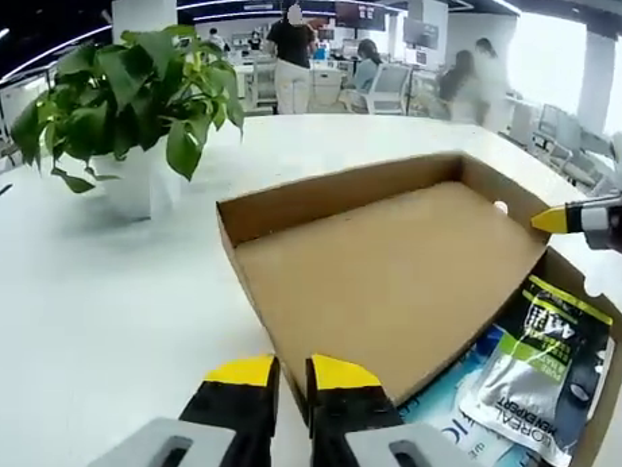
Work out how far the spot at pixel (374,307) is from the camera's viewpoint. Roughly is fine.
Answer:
Its depth is about 18 cm.
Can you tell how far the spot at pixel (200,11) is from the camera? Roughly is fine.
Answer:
Depth: 420 cm.
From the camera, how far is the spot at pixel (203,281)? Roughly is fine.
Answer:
It's roughly 31 cm from the lens.
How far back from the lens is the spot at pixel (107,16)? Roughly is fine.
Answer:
Roughly 304 cm from the viewpoint.
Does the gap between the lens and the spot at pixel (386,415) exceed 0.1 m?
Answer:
no
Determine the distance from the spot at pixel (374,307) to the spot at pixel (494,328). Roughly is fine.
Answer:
Somewhere around 12 cm.
